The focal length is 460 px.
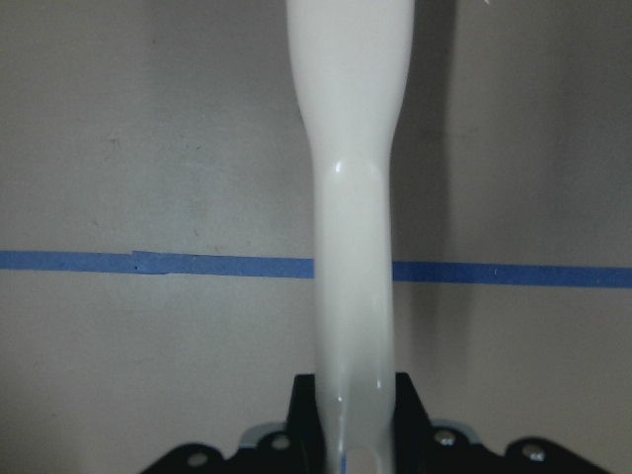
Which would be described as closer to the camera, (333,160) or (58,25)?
(333,160)

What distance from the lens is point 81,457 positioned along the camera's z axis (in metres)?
0.252

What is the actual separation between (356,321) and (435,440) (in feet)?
0.116

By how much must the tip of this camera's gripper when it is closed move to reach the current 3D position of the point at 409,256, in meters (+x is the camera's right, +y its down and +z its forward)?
(0.031, -0.050, 0.055)

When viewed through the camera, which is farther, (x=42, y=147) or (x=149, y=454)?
(x=149, y=454)

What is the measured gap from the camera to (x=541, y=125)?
0.654 ft

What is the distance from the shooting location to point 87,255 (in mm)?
225

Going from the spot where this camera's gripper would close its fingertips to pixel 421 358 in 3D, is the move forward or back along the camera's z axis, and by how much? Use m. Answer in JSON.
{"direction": "forward", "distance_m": 0.067}

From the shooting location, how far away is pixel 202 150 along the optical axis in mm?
210

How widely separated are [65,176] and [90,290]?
5.7 cm

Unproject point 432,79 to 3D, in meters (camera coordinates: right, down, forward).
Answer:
(0.049, -0.069, 0.198)

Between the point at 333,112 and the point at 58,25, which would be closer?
the point at 333,112

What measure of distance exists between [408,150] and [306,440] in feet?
0.435

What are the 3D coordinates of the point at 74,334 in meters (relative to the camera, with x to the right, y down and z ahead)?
(-0.125, 0.049, 0.235)

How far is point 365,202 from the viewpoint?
128mm

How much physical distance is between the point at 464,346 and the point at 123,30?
0.703 ft

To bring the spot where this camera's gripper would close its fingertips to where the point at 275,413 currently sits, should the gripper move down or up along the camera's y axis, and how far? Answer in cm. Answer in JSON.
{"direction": "down", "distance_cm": 3.3}

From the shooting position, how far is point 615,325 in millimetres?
218

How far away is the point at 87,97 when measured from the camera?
20.8 cm

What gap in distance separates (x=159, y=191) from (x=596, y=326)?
21.8cm

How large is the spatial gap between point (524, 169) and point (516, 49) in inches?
2.00

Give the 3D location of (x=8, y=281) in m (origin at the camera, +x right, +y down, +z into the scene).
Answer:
(-0.156, 0.022, 0.231)

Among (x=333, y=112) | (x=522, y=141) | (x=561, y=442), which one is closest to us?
(x=333, y=112)

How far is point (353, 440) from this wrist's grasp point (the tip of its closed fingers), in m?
0.035

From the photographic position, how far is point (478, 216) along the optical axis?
0.688ft

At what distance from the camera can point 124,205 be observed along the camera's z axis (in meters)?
0.218

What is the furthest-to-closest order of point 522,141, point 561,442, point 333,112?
point 561,442 → point 522,141 → point 333,112
